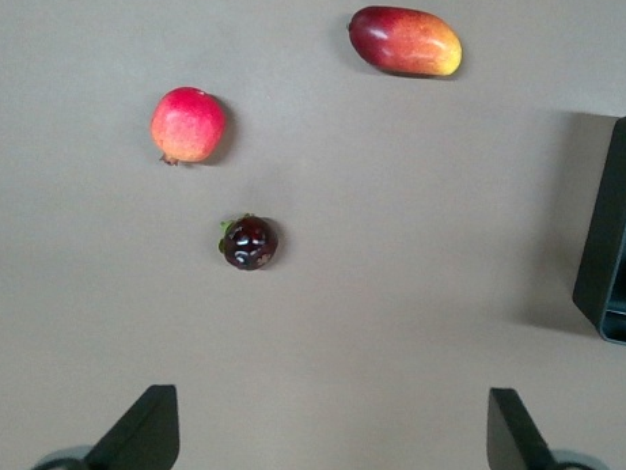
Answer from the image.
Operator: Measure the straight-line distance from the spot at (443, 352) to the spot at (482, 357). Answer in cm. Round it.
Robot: The actual distance between the spot at (443, 352) and the spot at (482, 357) is close to 5 centimeters.
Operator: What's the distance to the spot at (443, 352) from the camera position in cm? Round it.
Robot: In camera coordinates, the spot at (443, 352) has a depth of 62 centimeters.
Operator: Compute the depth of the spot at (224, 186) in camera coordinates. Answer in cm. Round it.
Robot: The scene depth at the spot at (224, 186) is 62 centimeters.
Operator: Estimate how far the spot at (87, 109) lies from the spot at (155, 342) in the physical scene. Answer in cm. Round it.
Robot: A straight line from the spot at (155, 342) to the spot at (87, 109) would be 29 centimeters long.
